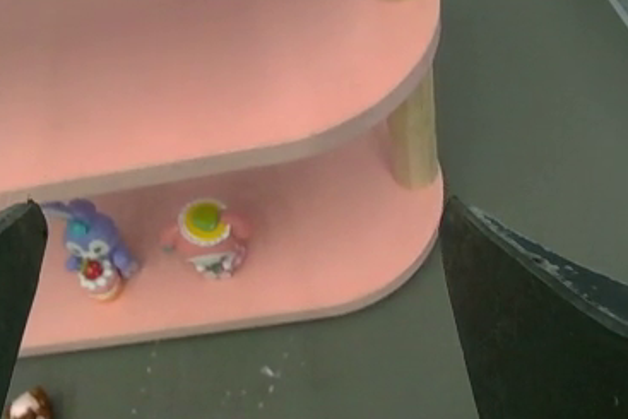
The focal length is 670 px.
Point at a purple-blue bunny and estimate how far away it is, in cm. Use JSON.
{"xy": [93, 238], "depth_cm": 43.4}
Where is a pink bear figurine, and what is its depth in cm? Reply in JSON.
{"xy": [211, 236], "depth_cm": 41.1}
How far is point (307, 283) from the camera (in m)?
0.436
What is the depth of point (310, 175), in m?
0.487
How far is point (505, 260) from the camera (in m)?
0.111
